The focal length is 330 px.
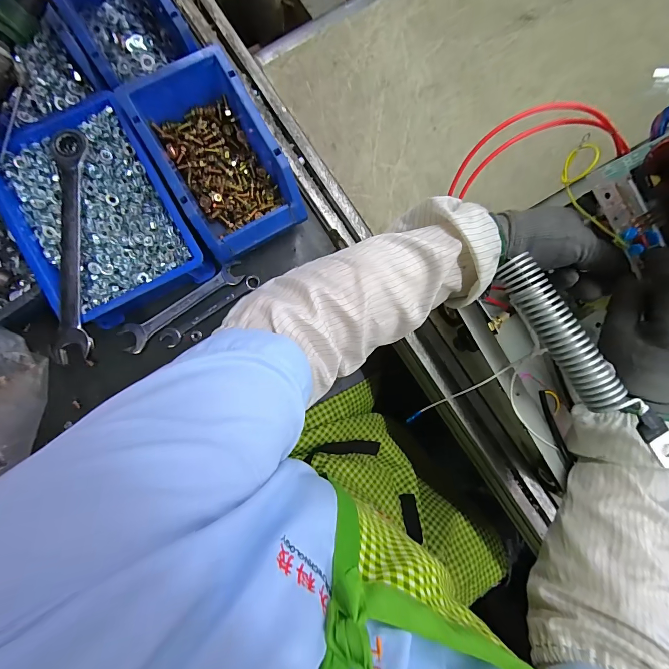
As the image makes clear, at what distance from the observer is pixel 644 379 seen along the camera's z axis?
11.80 inches

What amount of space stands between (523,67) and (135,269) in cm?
55.8

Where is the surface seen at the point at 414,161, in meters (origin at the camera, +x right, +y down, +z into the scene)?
(0.104, -0.224, 0.432)

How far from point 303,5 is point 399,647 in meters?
0.963

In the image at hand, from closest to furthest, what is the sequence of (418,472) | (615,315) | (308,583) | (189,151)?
(308,583) < (615,315) < (189,151) < (418,472)

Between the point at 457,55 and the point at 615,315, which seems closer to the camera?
the point at 615,315

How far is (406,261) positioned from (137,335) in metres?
0.305

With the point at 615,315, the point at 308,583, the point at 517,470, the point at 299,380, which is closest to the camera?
the point at 308,583

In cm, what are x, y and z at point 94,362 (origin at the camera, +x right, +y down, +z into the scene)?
(-26.7, 3.2, 37.2)

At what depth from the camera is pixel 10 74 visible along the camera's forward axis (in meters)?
0.281

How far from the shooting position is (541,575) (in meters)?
0.320

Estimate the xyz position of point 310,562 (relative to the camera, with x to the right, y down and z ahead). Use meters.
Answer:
(-0.013, 0.120, 0.176)

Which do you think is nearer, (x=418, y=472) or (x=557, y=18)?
(x=557, y=18)

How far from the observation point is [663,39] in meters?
0.469

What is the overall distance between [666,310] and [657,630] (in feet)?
0.820

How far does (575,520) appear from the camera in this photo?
0.306m

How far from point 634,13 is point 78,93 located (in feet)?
2.397

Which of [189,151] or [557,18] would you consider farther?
[557,18]

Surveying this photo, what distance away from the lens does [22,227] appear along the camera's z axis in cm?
31.9

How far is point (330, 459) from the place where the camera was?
0.500 metres

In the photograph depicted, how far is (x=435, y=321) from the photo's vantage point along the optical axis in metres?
0.428

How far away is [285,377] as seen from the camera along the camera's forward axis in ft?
0.680

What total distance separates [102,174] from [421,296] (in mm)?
347
